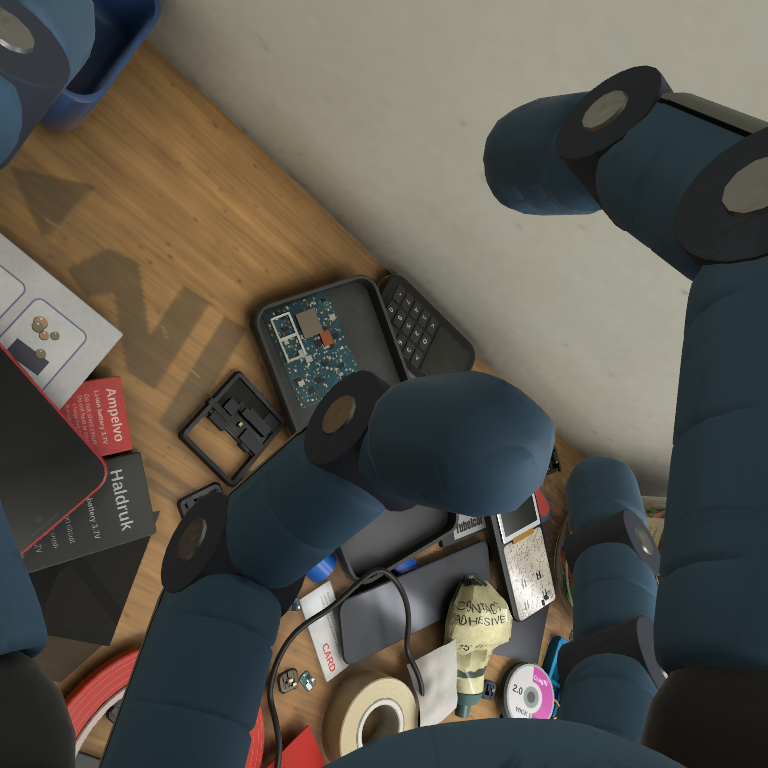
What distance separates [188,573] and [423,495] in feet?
0.142

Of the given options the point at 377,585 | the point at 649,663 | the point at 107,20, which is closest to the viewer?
the point at 649,663

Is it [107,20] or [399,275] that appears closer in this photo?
[107,20]

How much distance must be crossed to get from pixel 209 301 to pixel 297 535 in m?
0.268

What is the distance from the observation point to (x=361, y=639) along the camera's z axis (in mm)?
389

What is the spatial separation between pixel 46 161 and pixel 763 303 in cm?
32.2

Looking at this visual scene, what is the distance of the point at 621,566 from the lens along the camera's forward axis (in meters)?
0.146

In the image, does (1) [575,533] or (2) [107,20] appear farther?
(2) [107,20]

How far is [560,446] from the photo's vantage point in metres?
0.526

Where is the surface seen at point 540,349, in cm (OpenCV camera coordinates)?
(9.9, -2.2, 43.6)

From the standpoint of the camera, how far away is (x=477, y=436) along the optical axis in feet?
0.263

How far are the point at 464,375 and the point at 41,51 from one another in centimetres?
6.5

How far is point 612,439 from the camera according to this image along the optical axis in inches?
19.64

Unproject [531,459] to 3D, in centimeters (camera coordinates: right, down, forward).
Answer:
(1.8, 0.9, 8.3)

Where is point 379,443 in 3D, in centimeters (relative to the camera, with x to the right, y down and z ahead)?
(-0.1, 0.8, 9.1)

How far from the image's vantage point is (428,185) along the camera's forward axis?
348mm

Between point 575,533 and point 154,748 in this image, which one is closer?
point 154,748

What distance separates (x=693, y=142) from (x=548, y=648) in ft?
1.586

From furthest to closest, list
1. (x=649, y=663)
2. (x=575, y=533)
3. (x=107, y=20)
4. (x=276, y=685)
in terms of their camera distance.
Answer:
(x=276, y=685) > (x=107, y=20) > (x=575, y=533) > (x=649, y=663)

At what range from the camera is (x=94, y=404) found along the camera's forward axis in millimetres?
303

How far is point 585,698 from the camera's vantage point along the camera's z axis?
0.381 ft

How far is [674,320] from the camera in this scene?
359mm

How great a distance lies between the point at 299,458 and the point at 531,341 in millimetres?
347
